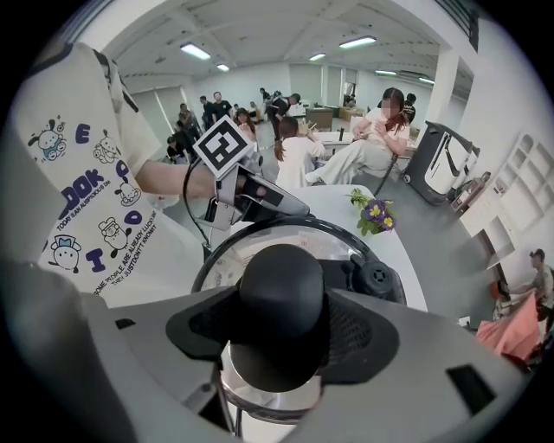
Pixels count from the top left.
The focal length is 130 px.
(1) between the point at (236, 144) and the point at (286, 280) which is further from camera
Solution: The point at (236, 144)
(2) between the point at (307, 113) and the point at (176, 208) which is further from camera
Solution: The point at (307, 113)
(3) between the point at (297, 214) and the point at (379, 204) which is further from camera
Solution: The point at (379, 204)
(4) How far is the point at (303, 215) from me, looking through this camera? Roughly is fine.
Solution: 21 cm
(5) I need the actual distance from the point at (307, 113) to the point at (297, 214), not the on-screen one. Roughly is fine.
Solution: 455 cm
